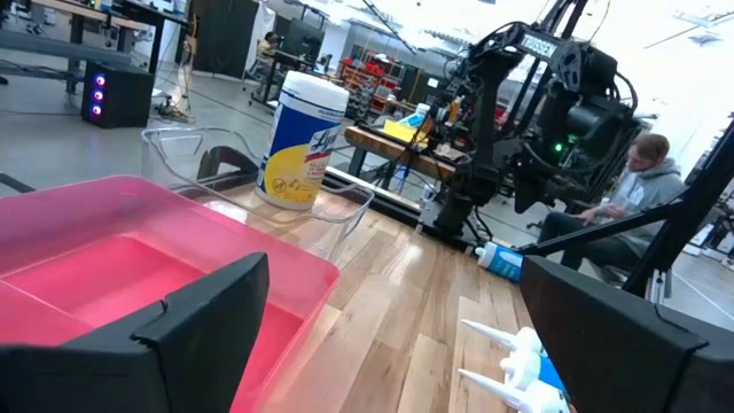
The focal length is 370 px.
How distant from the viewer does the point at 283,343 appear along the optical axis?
350mm

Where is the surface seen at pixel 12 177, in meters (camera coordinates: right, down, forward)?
(-1.845, -0.165, 1.896)

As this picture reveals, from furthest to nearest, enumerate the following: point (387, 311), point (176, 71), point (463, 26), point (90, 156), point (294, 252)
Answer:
1. point (463, 26)
2. point (176, 71)
3. point (90, 156)
4. point (387, 311)
5. point (294, 252)

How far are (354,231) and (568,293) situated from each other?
1.941ft

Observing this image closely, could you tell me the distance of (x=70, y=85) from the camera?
130.21 inches

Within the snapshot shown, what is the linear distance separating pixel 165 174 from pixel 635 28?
18.809 ft

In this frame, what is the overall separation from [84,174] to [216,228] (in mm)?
2386

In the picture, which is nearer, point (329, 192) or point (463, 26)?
point (329, 192)

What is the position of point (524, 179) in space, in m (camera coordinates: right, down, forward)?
(0.263, -0.051, 0.630)

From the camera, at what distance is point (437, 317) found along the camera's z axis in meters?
0.50

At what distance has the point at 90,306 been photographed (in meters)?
0.31

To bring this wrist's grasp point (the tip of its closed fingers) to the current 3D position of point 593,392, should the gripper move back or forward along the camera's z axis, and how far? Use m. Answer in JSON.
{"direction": "back", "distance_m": 0.031}

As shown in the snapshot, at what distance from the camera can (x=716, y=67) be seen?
428.8 cm

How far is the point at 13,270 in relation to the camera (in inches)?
12.13

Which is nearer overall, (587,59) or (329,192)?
(587,59)

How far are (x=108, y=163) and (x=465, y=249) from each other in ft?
8.42

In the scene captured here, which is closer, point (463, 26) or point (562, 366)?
point (562, 366)

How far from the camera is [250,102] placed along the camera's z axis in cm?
506.1

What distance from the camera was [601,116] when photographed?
0.51 m

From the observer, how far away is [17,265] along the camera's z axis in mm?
312

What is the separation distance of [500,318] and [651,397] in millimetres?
527

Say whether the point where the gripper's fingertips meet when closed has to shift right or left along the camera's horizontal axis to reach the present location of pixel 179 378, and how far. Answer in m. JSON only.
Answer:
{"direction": "left", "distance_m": 0.043}

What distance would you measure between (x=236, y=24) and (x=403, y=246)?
5.03m

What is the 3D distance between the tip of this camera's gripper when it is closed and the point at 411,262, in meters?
0.53

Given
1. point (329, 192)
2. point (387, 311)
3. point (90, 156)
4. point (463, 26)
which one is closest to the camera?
point (387, 311)

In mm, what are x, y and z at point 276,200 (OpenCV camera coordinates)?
(-164, -16, 653)

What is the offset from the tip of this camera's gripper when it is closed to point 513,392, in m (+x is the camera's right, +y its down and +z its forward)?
(0.125, 0.155, 0.240)
